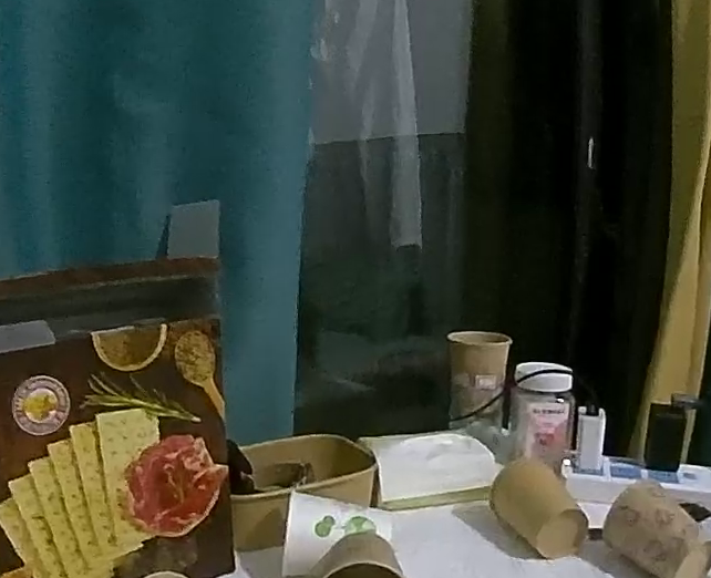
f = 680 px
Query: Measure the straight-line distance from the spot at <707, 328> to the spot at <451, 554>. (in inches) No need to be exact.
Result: approx. 30 in
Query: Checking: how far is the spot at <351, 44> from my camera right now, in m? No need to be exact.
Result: approx. 1.23 m
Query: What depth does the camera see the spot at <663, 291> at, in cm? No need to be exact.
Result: approx. 106 cm
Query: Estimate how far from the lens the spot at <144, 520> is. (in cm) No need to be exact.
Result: approx. 47 cm
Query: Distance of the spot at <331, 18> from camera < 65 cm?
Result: no
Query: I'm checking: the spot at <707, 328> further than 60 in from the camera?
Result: no
